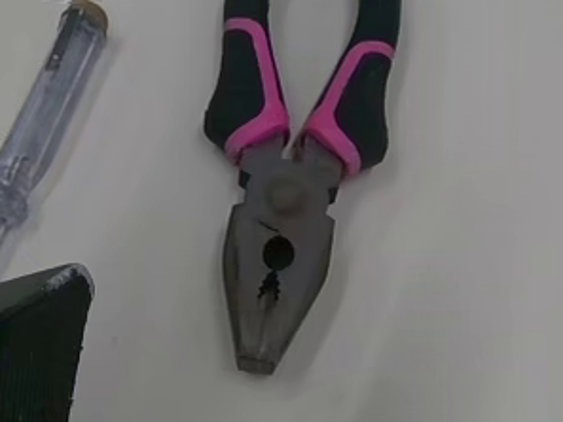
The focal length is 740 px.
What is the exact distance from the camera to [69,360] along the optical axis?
93mm

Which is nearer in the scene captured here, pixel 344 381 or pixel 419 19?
pixel 344 381

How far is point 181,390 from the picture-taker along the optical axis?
175 mm

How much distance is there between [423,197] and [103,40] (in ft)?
0.337

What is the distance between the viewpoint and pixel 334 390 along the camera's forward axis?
0.179 m

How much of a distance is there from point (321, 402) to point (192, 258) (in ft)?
0.160

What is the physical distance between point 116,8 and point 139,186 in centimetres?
6.3

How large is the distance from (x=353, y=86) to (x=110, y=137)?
2.70 inches

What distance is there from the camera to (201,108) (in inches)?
8.41

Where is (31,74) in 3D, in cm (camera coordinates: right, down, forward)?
(-7.1, -3.9, 21.3)

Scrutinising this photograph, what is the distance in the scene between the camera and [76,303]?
97 mm

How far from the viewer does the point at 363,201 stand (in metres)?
0.205

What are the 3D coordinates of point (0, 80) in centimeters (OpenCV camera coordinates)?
(-7.9, -3.7, 21.0)

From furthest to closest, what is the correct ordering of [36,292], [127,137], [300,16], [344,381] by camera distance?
[300,16]
[127,137]
[344,381]
[36,292]

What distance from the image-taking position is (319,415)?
0.578 ft

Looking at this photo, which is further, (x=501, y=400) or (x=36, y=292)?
(x=501, y=400)

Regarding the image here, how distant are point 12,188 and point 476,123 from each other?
0.433 ft

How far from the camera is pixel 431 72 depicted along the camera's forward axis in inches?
8.98

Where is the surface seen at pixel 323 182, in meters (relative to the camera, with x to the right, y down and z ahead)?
(0.011, -0.007, 0.192)

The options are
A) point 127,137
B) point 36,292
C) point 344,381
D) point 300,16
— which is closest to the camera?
point 36,292

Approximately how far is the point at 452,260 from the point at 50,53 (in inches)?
4.88

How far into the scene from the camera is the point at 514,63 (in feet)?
0.768

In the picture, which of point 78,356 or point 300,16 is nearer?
point 78,356
